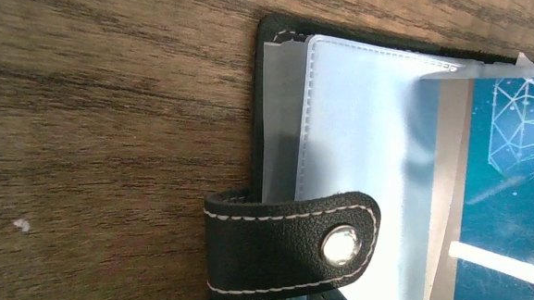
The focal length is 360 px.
### Quick one: depth of the snap strap located at 291,248?
0.075m.

### What length does the snap strap located at 291,248 have?
0.036m.

